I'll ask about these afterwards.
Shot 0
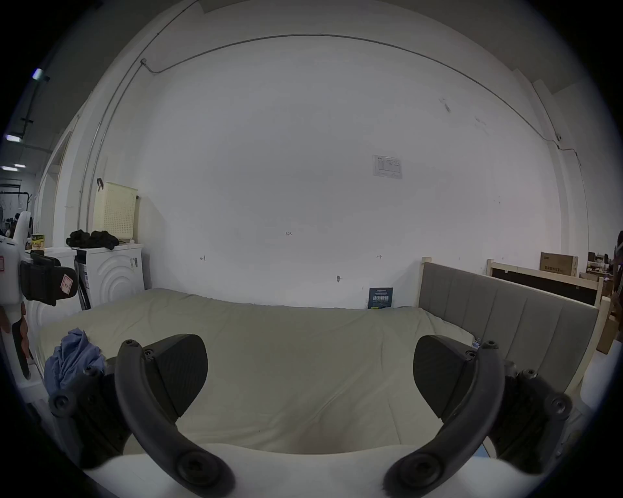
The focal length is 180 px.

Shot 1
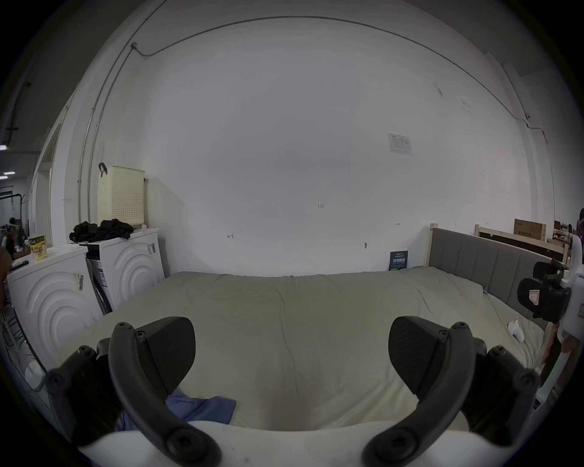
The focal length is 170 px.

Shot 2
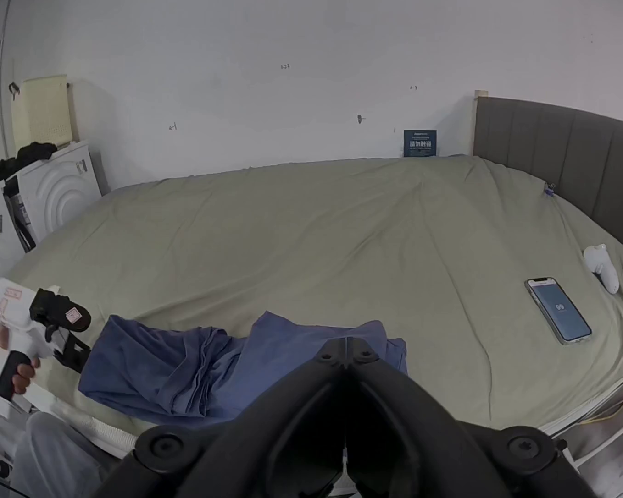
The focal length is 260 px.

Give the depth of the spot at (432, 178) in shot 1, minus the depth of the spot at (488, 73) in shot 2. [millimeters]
190 millimetres.

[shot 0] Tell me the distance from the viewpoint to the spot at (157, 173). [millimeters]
Approximately 1175 millimetres.

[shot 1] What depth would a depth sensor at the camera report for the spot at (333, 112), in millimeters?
Approximately 1050 millimetres.

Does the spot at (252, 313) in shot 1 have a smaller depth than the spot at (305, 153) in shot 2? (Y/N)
Y.

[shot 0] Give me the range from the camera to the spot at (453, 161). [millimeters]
Approximately 1135 millimetres.

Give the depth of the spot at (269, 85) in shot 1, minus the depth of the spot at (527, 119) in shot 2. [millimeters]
400 millimetres.

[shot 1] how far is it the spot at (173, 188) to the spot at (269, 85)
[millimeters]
Approximately 1109 millimetres.

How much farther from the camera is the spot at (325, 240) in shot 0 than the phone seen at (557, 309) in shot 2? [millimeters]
908 millimetres.

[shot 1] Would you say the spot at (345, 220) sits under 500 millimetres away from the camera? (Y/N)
N.

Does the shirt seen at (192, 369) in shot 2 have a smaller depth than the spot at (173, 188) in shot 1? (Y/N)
Y.

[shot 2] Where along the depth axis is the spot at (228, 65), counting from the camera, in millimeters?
Approximately 1016 millimetres.

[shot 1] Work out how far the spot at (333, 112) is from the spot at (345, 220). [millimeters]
Approximately 811 millimetres.

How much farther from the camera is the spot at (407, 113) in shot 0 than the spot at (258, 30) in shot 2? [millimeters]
196 millimetres.

